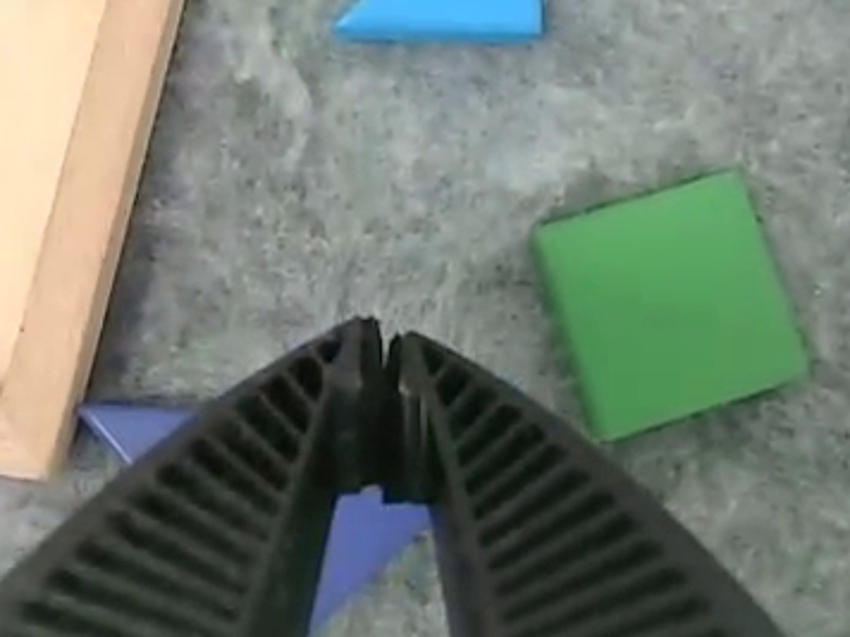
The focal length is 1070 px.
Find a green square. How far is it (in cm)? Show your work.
Location: (672, 306)
Endpoints: (636, 199), (705, 410)
Size in the image = sqrt((705 - 636)**2 + (410 - 199)**2) = 222 px
Physical size ~ 3.5 cm
Distance = focal length * physical size / size in the image = 1070 * 3.5 / 222 = 16.9 cm
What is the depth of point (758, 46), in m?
0.188
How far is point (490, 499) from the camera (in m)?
0.100
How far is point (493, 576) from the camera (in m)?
0.089
